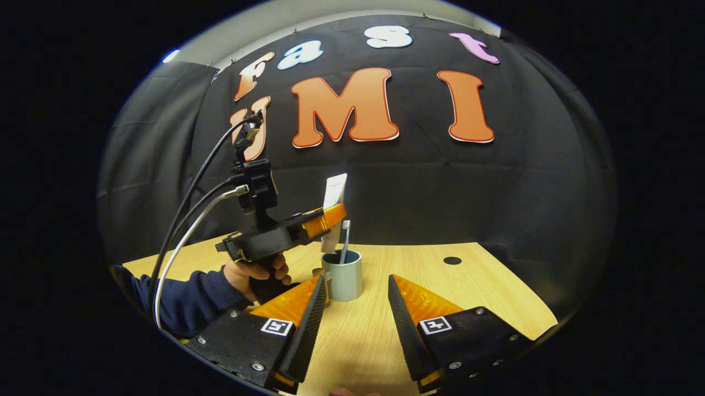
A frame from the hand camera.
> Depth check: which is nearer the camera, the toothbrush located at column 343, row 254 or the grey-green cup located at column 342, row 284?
the grey-green cup
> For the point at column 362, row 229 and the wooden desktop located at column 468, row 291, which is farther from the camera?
the point at column 362, row 229
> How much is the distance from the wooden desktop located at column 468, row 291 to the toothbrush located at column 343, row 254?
roughly 0.259 m
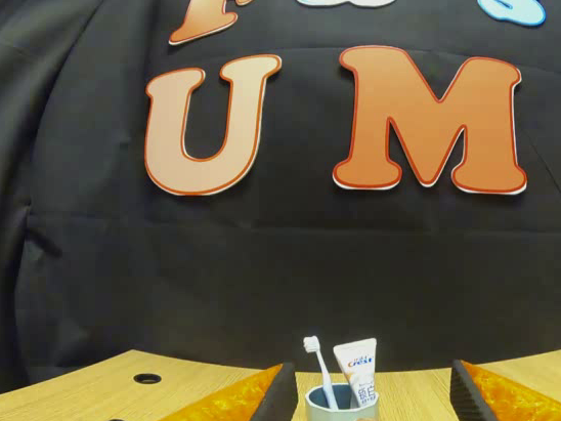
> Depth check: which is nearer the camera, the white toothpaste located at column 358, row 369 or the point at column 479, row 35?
the white toothpaste located at column 358, row 369
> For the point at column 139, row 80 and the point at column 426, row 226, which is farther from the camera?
the point at column 139, row 80
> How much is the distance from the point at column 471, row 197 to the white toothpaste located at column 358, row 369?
roughly 0.431 m
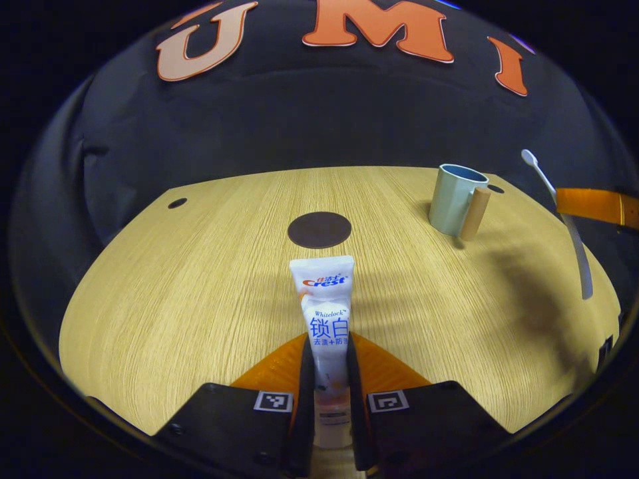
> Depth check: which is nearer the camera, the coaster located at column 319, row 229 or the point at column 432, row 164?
the coaster located at column 319, row 229
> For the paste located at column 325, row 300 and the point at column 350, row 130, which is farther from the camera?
the point at column 350, row 130
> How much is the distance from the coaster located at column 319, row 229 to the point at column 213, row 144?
roughly 0.433 m
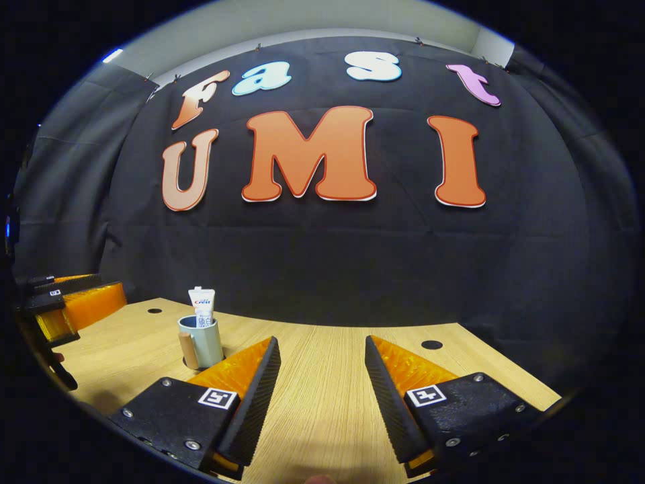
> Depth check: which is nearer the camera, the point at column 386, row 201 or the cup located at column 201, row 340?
the cup located at column 201, row 340
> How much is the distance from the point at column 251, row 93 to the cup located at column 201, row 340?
roughly 0.761 m
